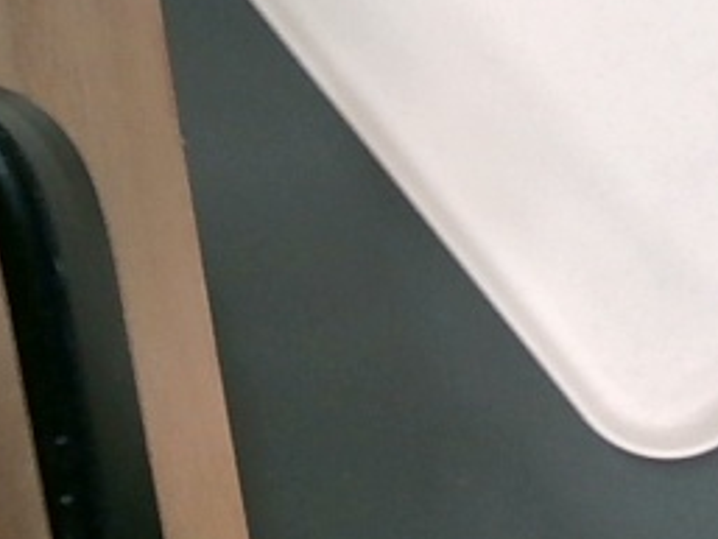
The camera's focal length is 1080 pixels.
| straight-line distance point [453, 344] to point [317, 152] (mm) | 85 |
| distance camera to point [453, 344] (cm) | 39 |
